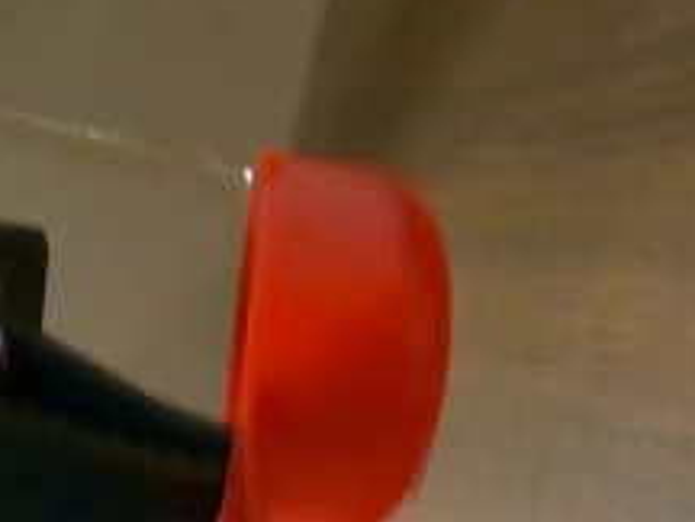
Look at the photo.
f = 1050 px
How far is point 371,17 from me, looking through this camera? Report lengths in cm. Somewhere near 76.7 centimetres.
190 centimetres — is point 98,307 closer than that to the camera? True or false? True
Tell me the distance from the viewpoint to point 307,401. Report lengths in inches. 5.6 inches or so.
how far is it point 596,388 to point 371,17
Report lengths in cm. That's roughly 42.2 centimetres.
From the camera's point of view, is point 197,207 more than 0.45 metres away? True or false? True
